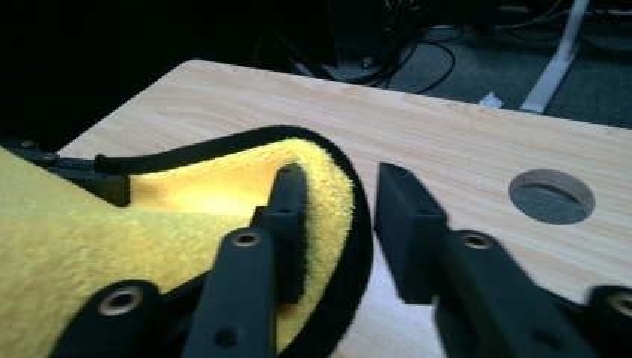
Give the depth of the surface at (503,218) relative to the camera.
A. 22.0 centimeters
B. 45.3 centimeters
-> A. 22.0 centimeters
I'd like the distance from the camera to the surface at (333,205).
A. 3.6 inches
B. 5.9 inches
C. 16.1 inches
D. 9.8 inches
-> A. 3.6 inches
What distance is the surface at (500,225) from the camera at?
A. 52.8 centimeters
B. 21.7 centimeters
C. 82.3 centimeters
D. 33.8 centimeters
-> B. 21.7 centimeters
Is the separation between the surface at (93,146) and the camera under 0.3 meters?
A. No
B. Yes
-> A. No
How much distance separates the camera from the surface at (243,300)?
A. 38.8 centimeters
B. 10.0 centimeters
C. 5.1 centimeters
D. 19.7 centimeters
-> C. 5.1 centimeters
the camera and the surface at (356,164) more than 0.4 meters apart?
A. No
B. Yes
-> A. No
